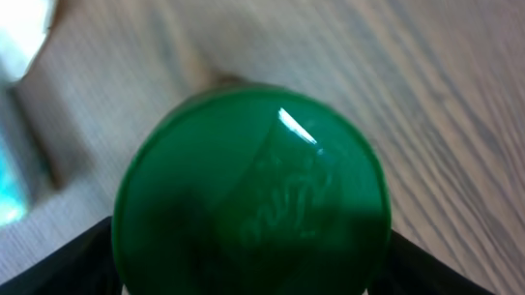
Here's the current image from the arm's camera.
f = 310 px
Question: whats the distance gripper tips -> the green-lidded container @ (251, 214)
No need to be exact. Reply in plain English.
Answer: Straight-line range from the fingertips to the green-lidded container: 1 in.

